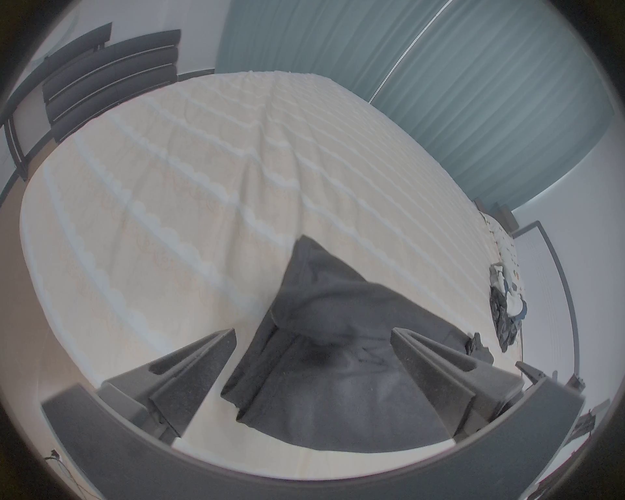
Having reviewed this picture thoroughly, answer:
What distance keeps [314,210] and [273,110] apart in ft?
0.973

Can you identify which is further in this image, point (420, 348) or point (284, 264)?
point (284, 264)

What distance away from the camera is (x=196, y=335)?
0.110 metres

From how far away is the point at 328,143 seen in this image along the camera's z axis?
33.1 cm

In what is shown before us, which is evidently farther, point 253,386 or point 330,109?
point 330,109

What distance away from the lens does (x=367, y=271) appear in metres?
0.223

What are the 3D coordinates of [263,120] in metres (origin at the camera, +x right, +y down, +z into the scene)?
(-0.092, -0.249, 0.268)

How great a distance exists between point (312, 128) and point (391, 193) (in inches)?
9.29

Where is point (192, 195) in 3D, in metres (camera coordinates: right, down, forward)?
(-0.135, -0.062, 0.162)

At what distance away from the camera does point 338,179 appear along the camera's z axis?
282mm

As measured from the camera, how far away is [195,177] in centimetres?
17.2

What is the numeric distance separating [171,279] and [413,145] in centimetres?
110.4

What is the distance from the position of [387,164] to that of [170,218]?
0.499 meters

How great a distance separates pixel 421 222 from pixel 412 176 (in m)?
0.221

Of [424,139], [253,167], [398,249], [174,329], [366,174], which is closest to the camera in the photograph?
[174,329]

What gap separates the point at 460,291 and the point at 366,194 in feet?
1.100

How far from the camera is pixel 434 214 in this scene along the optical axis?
1.381 ft

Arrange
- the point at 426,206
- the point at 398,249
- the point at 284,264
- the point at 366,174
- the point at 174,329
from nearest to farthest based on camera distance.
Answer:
1. the point at 174,329
2. the point at 284,264
3. the point at 398,249
4. the point at 366,174
5. the point at 426,206

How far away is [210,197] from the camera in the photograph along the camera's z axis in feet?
0.560

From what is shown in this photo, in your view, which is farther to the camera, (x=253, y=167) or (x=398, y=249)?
(x=398, y=249)

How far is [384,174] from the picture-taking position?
378 mm

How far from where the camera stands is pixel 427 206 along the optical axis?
420 millimetres

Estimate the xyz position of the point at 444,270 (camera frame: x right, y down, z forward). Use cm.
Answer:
(30.3, 4.6, 32.1)
